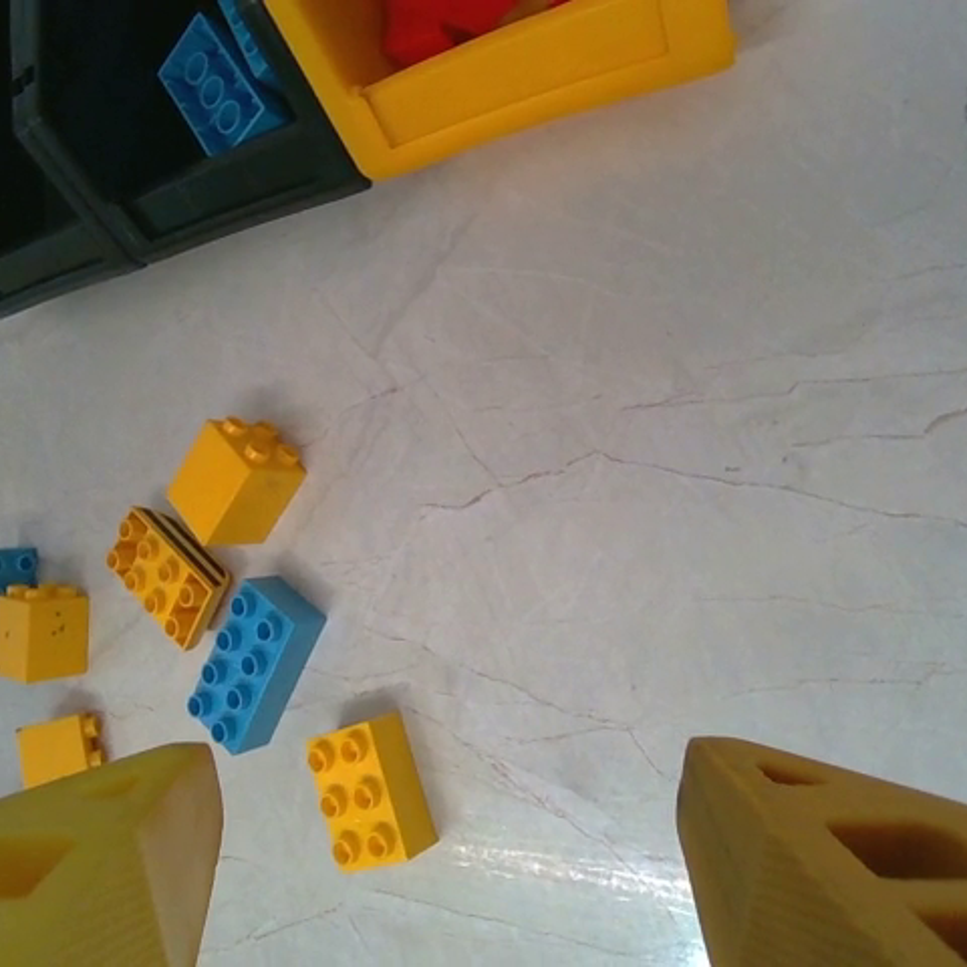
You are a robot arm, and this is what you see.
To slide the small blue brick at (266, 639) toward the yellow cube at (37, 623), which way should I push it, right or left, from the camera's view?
left
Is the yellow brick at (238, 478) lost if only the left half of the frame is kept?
no
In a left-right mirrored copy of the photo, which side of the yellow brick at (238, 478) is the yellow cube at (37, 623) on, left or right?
right
